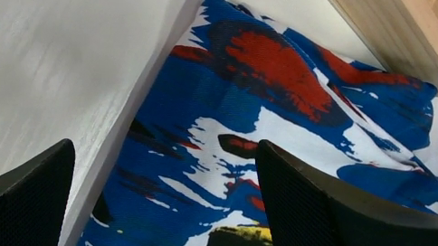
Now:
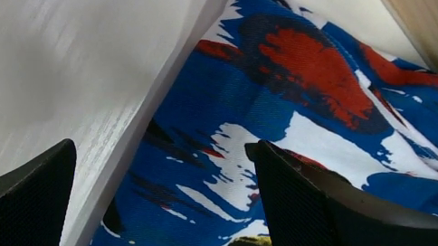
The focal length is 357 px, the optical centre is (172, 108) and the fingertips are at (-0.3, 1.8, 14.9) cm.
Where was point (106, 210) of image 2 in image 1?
[95, 203]
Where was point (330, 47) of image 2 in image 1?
[288, 47]
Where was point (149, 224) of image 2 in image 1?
[135, 214]
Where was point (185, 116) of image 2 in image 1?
[164, 113]
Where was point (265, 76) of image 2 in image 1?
[232, 73]
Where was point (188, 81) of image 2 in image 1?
[166, 82]
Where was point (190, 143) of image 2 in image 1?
[170, 137]
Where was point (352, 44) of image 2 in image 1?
[310, 47]
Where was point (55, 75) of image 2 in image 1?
[46, 80]
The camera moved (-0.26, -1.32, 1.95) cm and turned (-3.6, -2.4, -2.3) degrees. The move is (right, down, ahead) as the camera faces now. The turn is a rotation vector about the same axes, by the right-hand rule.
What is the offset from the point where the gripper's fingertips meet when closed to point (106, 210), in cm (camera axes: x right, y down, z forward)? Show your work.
In image 1: (95, 203)
Lens distortion: small
Corrected for the turn = (95, 203) rotated by (3.6, 2.4, 2.3) degrees = (108, 176)
Disparity in y = 176 − 210 = -34 px
Pixels from centre = 176 − 108 = 68 px
Depth = (focal length × move down − pixels from centre × move ahead) / disparity = (357 × (-1.32) − 68 × 1.95) / (-34) = (-471.24 − 132.6) / (-34) = -603.84 / (-34) = 17.8 cm
Right of the camera = (x − centre x) × depth / focal length = (106 − 172) × 17.8 / 357 = -3.3 cm
Down from the camera = (y − centre y) × depth / focal length = (210 − 108) × 17.8 / 357 = 5.1 cm
Offset = (right, down, depth) − fingertips = (-3.3, 5.1, 17.8) − (-0.3, 1.8, 14.9) = (-3.0, 3.3, 2.9) cm
Between the fingers? no
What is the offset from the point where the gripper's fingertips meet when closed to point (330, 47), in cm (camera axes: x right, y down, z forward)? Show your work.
In image 1: (288, 47)
Lens distortion: small
Corrected for the turn = (288, 47) rotated by (3.6, 2.4, 2.3) degrees = (309, 28)
Disparity in x = 309 − 330 = -21 px
Pixels from centre = 309 − 172 = 137 px
Depth = (focal length × move right − pixels from centre × move ahead) / disparity = (357 × (-0.26) − 137 × 1.95) / (-21) = (-92.82 − 267.15) / (-21) = -359.97 / (-21) = 17.1 cm
Right of the camera ≈ 7.7 cm
Down from the camera ≈ -3.0 cm
Offset = (right, down, depth) − fingertips = (7.7, -3.0, 17.1) − (-0.3, 1.8, 14.9) = (8.0, -4.8, 2.2) cm
Between the fingers? no
